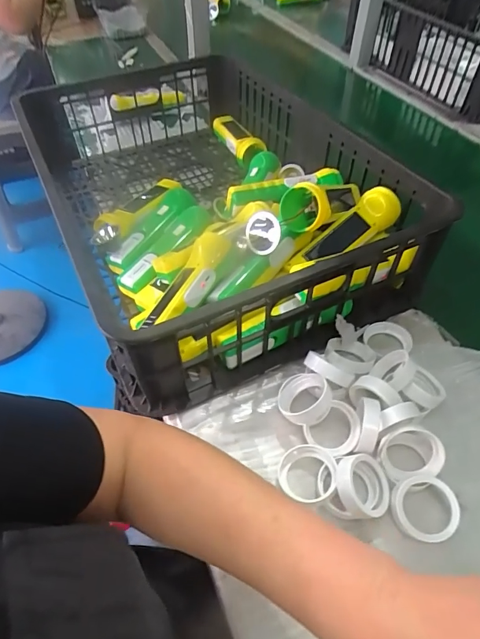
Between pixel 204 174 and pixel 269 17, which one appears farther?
pixel 269 17

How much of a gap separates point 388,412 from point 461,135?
0.812 m

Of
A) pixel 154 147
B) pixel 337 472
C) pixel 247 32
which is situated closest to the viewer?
pixel 337 472

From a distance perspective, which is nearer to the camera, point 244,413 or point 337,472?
point 337,472

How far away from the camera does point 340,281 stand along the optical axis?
1.371ft

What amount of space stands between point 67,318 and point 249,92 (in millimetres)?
1175

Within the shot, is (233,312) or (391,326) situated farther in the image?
(391,326)

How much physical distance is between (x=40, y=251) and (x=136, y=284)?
1.427 m

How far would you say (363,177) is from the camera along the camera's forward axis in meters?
0.567

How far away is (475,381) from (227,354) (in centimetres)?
27.5

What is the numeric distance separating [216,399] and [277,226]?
0.662ft

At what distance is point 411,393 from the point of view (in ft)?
1.316

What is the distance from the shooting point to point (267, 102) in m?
0.715

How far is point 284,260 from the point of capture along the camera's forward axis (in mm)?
479

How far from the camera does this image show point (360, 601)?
19.9 cm

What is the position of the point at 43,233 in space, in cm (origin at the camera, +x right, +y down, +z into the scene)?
(-83.8, -36.0, 171.6)

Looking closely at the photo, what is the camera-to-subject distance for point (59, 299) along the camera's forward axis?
1555 mm

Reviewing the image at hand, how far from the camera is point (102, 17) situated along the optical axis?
48.94 inches

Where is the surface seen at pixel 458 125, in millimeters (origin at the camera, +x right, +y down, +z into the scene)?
(464, -410, 891)

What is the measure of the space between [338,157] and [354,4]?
91.5 centimetres

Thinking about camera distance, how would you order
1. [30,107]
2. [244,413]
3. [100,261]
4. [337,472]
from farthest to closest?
[30,107], [100,261], [244,413], [337,472]

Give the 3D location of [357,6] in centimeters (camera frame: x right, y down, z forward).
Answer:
(32.9, -87.9, 119.9)

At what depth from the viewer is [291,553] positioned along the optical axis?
8.77 inches
